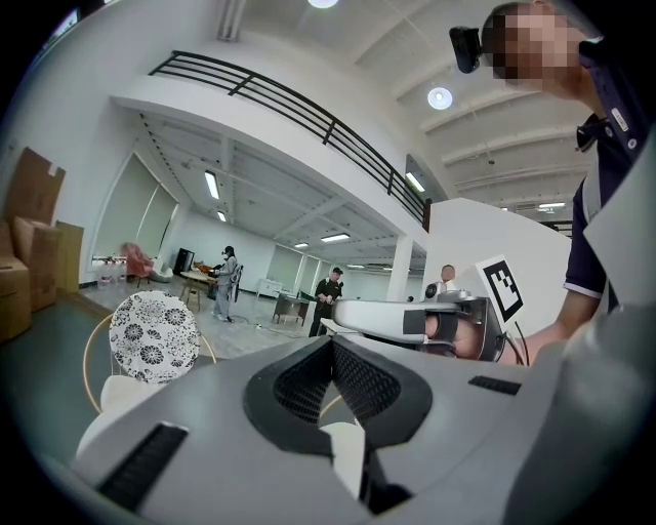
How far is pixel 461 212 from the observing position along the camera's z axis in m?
2.800

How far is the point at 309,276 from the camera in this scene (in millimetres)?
4959

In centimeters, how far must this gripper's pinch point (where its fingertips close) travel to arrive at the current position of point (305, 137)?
216.2

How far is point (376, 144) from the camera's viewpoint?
2628mm

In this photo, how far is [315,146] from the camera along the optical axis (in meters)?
1.650

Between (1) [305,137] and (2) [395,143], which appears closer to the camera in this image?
(1) [305,137]

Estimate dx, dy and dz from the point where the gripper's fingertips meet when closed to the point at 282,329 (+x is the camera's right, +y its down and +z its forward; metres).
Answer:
(-1.090, 1.509, 3.182)

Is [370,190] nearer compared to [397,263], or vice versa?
[370,190]

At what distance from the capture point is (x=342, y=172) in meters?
1.885

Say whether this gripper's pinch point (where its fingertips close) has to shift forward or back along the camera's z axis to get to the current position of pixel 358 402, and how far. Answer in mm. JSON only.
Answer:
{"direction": "back", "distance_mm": 38}

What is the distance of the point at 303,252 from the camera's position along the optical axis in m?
4.962

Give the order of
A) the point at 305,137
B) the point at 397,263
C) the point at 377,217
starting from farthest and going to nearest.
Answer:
the point at 397,263
the point at 377,217
the point at 305,137

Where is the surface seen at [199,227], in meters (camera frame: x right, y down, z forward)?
(-4.312, -1.139, 4.179)

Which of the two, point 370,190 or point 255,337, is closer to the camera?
point 370,190

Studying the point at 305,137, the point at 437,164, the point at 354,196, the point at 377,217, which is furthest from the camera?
the point at 437,164

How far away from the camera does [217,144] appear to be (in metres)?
1.646

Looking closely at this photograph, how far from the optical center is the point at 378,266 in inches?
192.06

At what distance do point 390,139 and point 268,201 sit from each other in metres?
3.161

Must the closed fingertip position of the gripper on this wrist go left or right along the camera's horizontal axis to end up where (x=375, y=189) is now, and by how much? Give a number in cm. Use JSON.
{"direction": "right", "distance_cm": 70.4}

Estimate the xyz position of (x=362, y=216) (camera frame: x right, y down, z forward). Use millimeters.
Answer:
(666, -914, 3062)

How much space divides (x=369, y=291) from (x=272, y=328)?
3246mm

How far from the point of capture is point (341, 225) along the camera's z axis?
3.742 metres

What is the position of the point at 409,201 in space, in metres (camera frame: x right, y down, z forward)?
(1.783, -1.345, 3.119)

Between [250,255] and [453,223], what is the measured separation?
19.354 ft

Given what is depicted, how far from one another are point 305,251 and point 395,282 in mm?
3094

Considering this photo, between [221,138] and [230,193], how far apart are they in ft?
6.643

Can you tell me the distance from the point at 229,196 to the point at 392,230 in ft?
12.705
